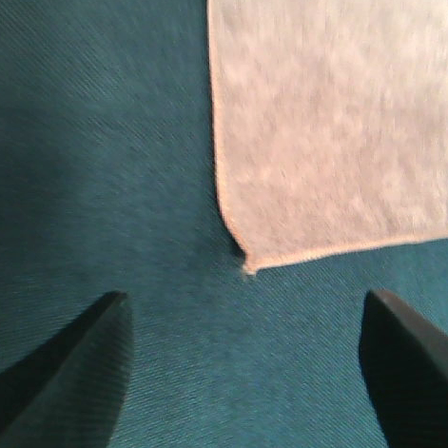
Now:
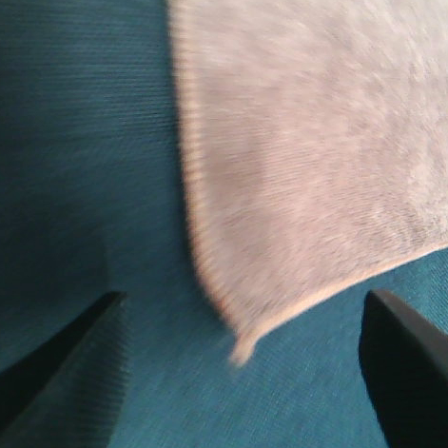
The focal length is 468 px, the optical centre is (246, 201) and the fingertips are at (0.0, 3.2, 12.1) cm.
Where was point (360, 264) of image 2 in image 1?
[343, 238]
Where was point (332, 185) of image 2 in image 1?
[320, 175]
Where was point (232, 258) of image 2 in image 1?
[245, 210]
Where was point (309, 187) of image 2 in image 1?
[302, 173]
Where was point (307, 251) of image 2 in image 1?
[301, 219]
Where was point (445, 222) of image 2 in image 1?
[417, 219]
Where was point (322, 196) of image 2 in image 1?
[312, 181]
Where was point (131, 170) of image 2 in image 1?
[173, 143]
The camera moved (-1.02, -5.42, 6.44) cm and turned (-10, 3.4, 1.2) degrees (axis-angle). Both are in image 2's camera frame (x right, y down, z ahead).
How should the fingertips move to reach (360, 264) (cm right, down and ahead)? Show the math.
Same point in image 1: (343, 238)
Lens distortion: small
With the camera's turn undone = (343, 238) rotated by (10, -3.4, -1.2) degrees = (314, 154)
Parallax in y = 154 - 264 = -110 px
Pixels from centre = 154 - 201 = -47 px
Depth = (focal length × move down - pixels from centre × move ahead) / parallax = (468 × (-5.42) - (-47) × 6.44) / (-110) = (-2536.56 - (-302.68)) / (-110) = -2233.88 / (-110) = 20.3 cm
Right of the camera = (x - centre x) × depth / focal length = (360 - 246) × 20.3 / 468 = 4.9 cm
Down from the camera = (y - centre y) × depth / focal length = (264 - 201) × 20.3 / 468 = 2.7 cm
From the fingertips = (right, down, depth) - fingertips = (4.9, 2.7, 20.3) - (0.0, 3.2, 12.1) = (4.9, -0.5, 8.2) cm
Is that point where the fingertips would close? no
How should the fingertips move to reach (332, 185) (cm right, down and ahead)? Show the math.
Same point in image 1: (320, 175)
Lens distortion: small
With the camera's turn undone = (320, 175) rotated by (10, -3.4, -1.2) degrees = (292, 91)
Parallax in y = 91 - 185 = -94 px
Pixels from centre = 91 - 201 = -110 px
Depth = (focal length × move down - pixels from centre × move ahead) / parallax = (468 × (-5.42) - (-110) × 6.44) / (-94) = (-2536.56 - (-708.4)) / (-94) = -1828.16 / (-94) = 19.4 cm
Right of the camera = (x - centre x) × depth / focal length = (332 - 246) × 19.4 / 468 = 3.6 cm
Down from the camera = (y - centre y) × depth / focal length = (185 - 201) × 19.4 / 468 = -0.7 cm
From the fingertips = (right, down, depth) - fingertips = (3.6, -0.7, 19.4) - (0.0, 3.2, 12.1) = (3.6, -3.9, 7.3) cm
Is that point where the fingertips would close? no
